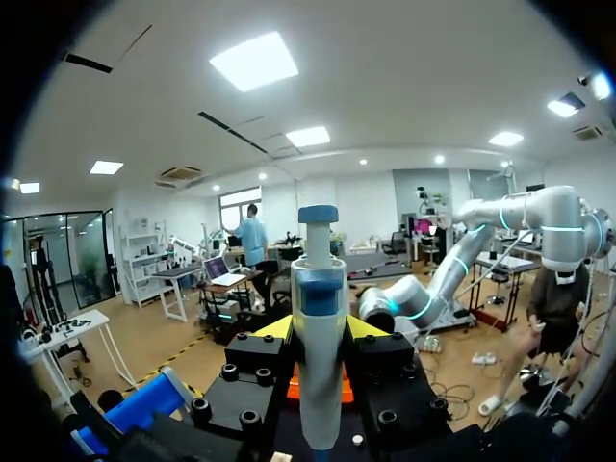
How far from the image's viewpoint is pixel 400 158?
3.997 metres

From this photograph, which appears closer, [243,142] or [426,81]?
[426,81]

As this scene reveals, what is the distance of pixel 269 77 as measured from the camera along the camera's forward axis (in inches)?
51.53

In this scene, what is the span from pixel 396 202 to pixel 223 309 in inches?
181.31

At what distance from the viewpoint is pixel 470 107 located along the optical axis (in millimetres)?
1668

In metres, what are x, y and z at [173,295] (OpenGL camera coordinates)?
(-3.238, -1.226, -3.619)

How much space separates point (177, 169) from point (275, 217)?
3019 millimetres

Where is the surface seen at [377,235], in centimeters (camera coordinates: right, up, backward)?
(152.7, 15.0, -513.1)

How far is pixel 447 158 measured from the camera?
3.805m

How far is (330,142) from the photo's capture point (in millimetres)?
3300

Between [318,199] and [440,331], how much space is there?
428.7 cm

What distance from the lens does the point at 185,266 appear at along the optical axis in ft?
9.926

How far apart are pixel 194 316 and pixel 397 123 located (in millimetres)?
4335

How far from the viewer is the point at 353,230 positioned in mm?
5204

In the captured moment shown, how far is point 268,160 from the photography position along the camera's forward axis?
378.7 cm

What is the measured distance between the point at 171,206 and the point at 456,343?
611.9 centimetres

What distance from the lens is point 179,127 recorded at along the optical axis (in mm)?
1773

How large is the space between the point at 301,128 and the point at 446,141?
2.706 meters

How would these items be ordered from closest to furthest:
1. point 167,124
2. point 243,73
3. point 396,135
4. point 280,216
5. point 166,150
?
point 243,73, point 167,124, point 166,150, point 396,135, point 280,216

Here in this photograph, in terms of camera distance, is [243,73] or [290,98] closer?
[243,73]

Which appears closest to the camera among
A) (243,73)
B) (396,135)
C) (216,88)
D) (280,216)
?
(243,73)

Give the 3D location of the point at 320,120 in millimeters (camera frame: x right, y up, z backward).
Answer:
(33, 1639, -2440)

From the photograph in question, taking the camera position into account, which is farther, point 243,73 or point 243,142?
point 243,142
